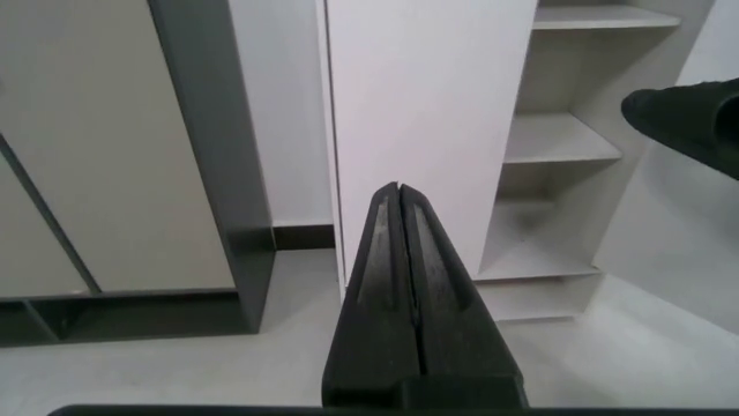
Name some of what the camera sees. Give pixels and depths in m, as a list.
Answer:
- floor (289, 325): 0.880 m

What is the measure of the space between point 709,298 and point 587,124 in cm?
40.7

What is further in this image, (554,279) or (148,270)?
(554,279)

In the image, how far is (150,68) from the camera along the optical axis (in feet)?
1.657

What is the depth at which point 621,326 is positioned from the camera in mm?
888

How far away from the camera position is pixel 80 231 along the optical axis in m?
0.659

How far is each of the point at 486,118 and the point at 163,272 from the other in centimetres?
65.4

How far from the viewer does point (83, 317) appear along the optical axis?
84.5 cm

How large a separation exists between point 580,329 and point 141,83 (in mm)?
1002

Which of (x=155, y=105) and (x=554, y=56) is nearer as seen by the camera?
(x=155, y=105)

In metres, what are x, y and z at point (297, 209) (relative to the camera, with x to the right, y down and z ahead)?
(-0.197, -0.008, 1.034)

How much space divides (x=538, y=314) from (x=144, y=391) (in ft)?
2.900

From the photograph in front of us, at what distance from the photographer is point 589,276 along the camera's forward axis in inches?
33.45

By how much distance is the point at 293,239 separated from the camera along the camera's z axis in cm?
107.0

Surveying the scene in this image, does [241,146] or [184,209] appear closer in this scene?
[184,209]

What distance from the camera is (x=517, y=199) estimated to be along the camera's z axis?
3.136 ft

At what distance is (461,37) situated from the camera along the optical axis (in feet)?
1.690

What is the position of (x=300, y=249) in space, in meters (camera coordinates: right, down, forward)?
(-0.197, 0.105, 1.088)
